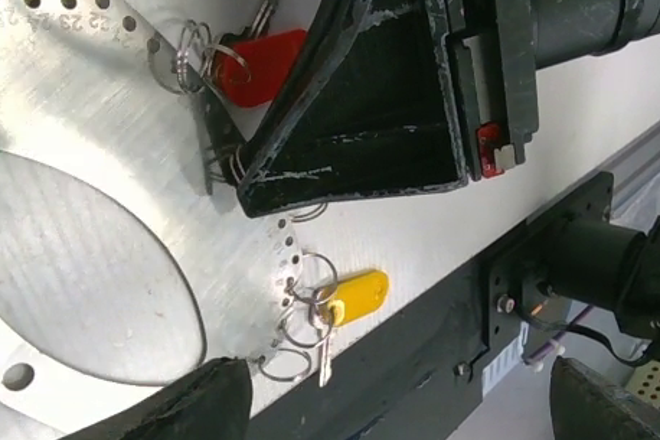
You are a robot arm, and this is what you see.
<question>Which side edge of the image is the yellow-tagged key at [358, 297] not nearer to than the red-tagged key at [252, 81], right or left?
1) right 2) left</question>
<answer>2)</answer>
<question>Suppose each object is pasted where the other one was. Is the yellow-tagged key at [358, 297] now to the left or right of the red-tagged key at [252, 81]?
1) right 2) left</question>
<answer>2)</answer>
